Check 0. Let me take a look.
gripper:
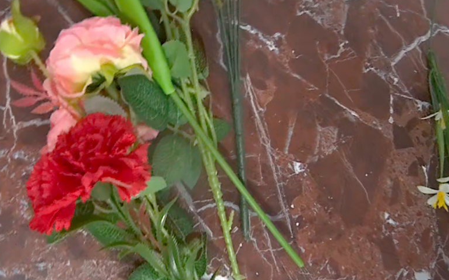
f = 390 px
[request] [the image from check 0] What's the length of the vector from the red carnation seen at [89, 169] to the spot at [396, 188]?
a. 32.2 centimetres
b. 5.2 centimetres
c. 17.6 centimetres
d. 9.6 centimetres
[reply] a. 32.2 centimetres
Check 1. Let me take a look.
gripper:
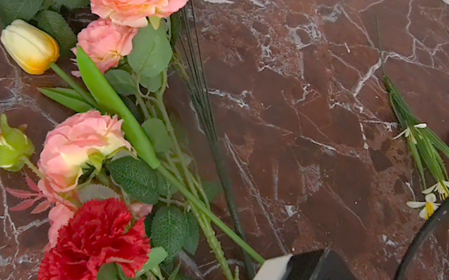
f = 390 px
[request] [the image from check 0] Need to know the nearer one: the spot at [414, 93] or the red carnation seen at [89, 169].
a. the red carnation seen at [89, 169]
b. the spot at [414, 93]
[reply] a. the red carnation seen at [89, 169]
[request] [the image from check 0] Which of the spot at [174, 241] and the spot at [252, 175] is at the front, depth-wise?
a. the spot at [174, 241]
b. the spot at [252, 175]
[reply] a. the spot at [174, 241]
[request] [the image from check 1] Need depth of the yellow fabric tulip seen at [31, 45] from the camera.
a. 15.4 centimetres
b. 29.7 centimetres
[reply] b. 29.7 centimetres
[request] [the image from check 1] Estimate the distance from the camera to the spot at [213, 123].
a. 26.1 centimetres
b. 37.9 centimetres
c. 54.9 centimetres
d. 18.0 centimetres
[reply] b. 37.9 centimetres
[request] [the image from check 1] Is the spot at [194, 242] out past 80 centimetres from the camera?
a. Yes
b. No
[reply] b. No
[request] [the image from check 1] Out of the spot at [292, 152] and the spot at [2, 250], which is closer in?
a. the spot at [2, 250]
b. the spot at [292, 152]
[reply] a. the spot at [2, 250]
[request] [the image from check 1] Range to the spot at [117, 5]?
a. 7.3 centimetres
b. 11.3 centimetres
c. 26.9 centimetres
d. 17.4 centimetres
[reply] c. 26.9 centimetres
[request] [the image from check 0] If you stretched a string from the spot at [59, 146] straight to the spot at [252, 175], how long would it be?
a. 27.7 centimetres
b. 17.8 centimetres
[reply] b. 17.8 centimetres
